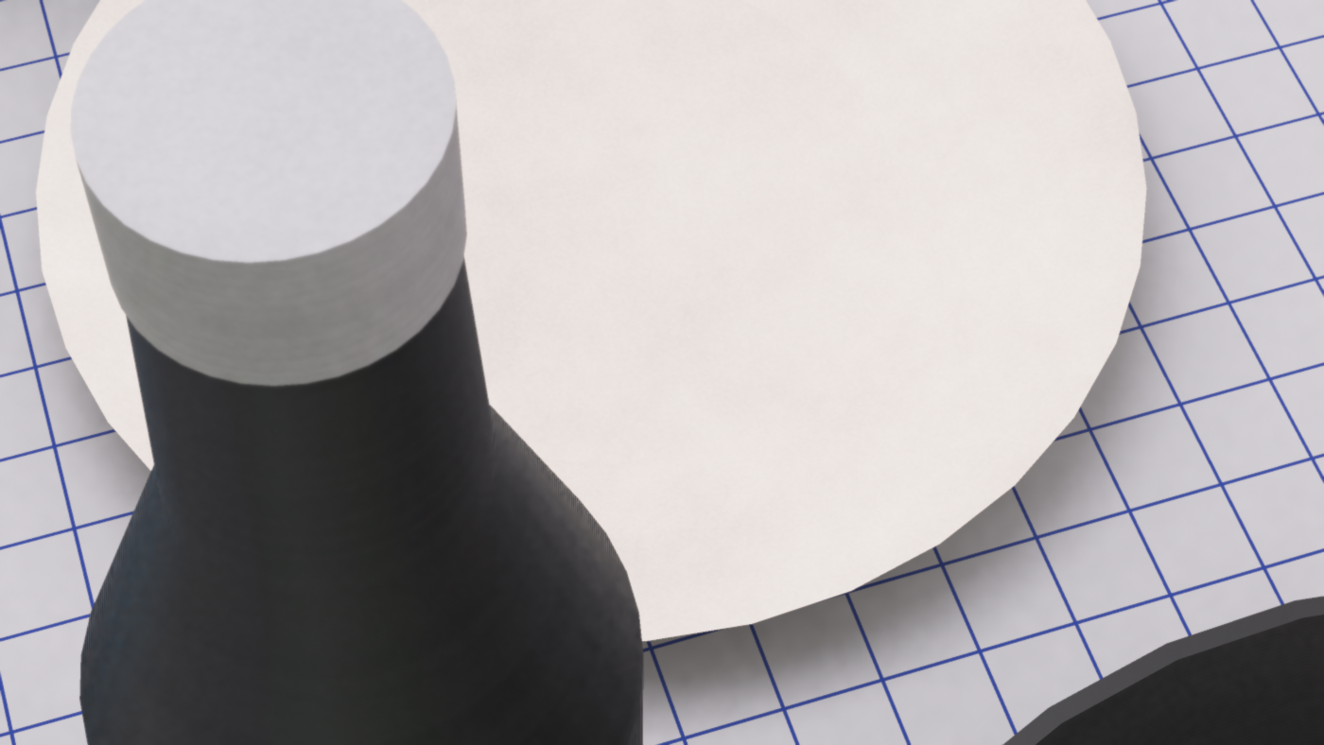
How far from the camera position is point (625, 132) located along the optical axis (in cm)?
49.9

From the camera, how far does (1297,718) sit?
40.6cm

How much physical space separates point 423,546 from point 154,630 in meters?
0.033

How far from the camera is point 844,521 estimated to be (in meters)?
0.441

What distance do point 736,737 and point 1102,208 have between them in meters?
0.115

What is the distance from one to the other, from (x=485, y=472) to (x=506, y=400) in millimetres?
216

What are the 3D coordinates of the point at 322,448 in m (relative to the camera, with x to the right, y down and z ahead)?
(-0.028, 0.006, 0.227)

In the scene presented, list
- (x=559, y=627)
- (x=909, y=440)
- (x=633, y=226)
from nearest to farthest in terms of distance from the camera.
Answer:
(x=559, y=627) < (x=909, y=440) < (x=633, y=226)

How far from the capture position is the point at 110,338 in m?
0.457

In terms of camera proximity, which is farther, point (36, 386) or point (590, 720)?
point (36, 386)

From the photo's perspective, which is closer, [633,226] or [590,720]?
[590,720]

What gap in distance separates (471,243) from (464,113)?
3.0cm

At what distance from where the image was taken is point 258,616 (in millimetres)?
249

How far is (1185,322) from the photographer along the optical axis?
1.580 ft

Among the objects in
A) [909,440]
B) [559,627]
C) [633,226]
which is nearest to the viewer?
[559,627]

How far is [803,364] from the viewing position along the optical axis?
0.471 m

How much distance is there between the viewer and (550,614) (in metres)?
0.267

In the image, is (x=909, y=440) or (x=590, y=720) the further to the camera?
(x=909, y=440)

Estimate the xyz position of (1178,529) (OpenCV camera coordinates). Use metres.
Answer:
(0.087, 0.027, 0.458)

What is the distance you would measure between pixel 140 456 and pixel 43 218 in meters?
0.053

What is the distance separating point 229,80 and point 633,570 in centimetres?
23.2

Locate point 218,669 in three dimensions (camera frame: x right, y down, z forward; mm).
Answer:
(-42, 28, 256)

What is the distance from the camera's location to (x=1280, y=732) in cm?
40.6
